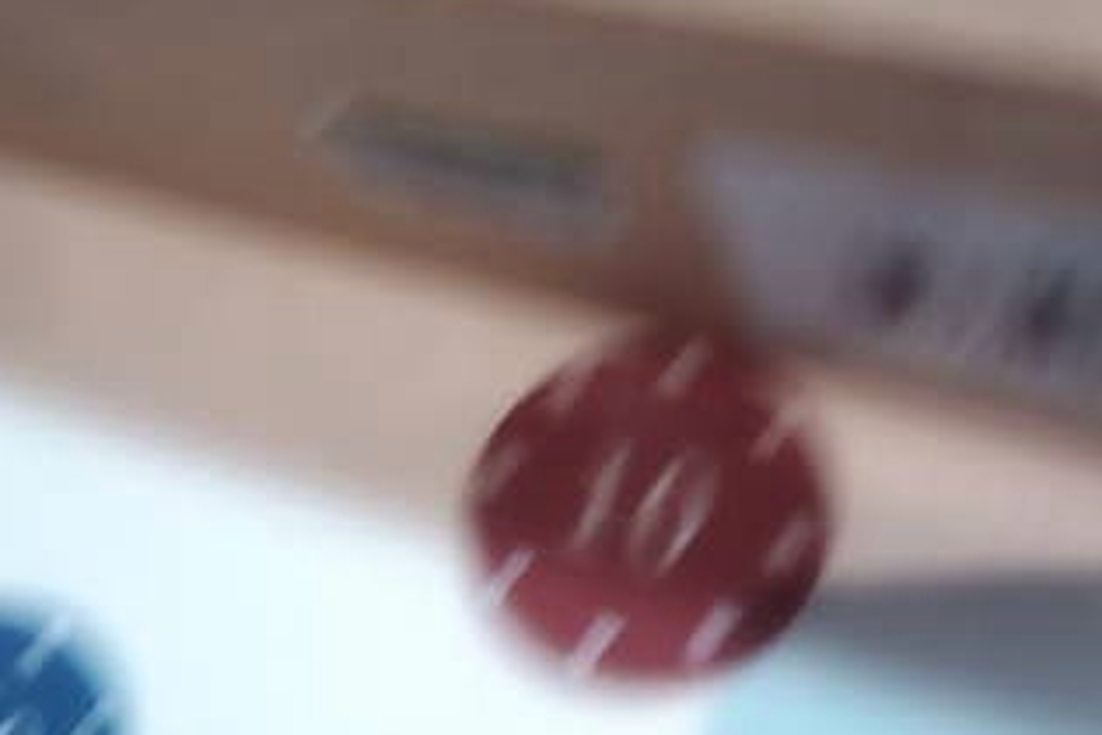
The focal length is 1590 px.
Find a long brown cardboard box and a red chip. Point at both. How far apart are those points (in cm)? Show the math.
Long brown cardboard box: at (1051, 82), depth ≈ 9.6 cm
Red chip: at (645, 498), depth ≈ 16.8 cm
Gap across the image ≈ 2.4 cm
Depth gap = 16.8 - 9.6 = 7.2 cm
Total distance = √(gap across the image² + depth gap²) = √(2.4² + 7.2²) = 7.6 cm
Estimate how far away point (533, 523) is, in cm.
17.2
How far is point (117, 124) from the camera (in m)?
0.172
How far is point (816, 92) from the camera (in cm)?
10.8
